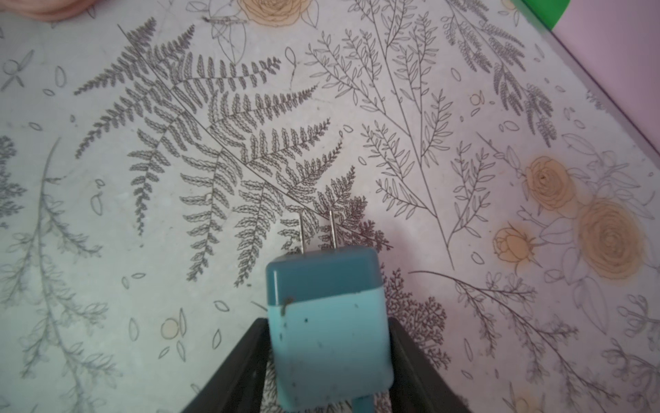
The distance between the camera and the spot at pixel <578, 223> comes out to 5 in.
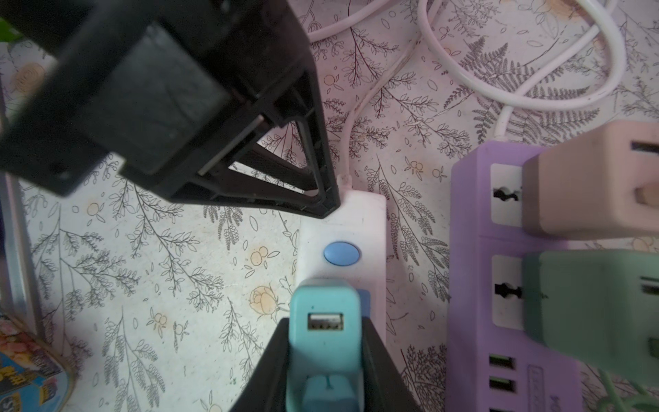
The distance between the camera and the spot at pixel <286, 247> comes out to 6 in.
